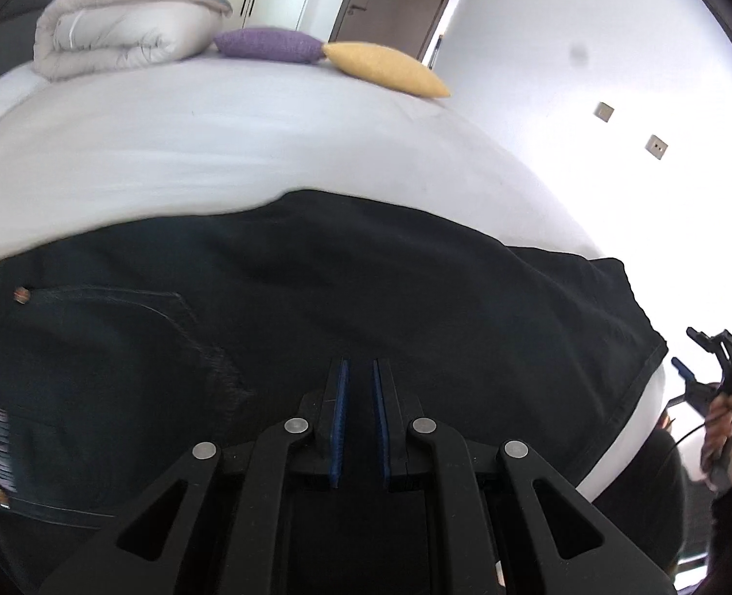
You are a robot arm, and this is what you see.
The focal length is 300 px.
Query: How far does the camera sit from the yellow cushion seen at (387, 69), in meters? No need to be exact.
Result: It's about 0.73 m away.
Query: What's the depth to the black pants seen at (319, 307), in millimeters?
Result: Roughly 150 mm.
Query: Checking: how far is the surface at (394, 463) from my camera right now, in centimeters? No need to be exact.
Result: Somewhere near 7 cm.
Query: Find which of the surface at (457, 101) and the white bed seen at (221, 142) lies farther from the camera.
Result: The surface at (457, 101), it's more distant.
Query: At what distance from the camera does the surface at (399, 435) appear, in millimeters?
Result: About 77 mm from the camera.
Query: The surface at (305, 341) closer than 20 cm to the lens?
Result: Yes
